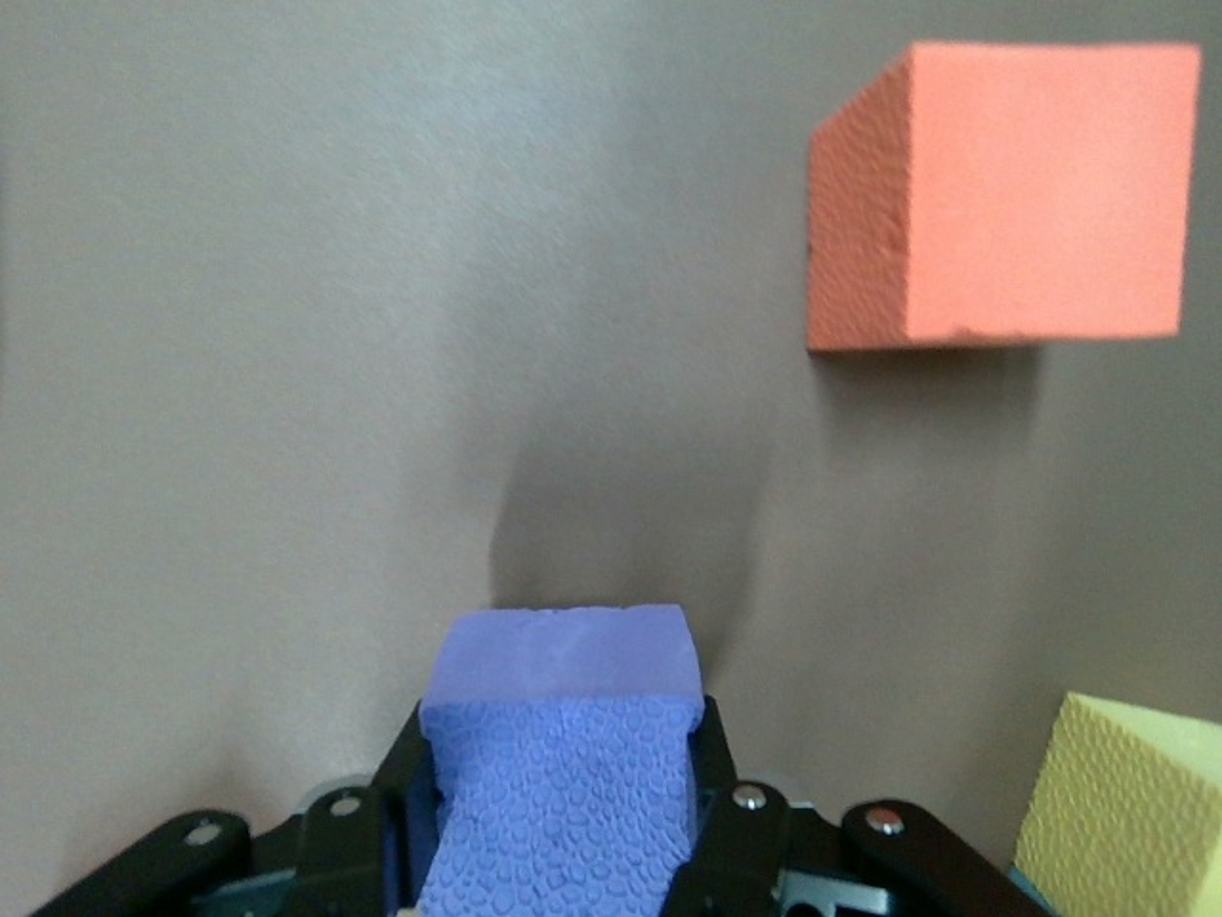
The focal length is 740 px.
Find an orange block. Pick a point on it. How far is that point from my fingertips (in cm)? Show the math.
Where the fingertips would meet: pixel (566, 730), depth ≈ 16.4 cm
Orange block: pixel (993, 191), depth ≈ 15.0 cm
Ahead = object depth − fingertip depth = 15.0 − 16.4 = -1.4 cm
Right of the fingertips ≈ 8.8 cm
Down from the fingertips ≈ -11.5 cm
Distance = √(ahead² + right² + down²) = √((-1.4)² + 8.8² + (-11.5)²) = 14.5 cm
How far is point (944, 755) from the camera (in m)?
0.228
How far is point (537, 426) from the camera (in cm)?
20.7
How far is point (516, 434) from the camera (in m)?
0.207
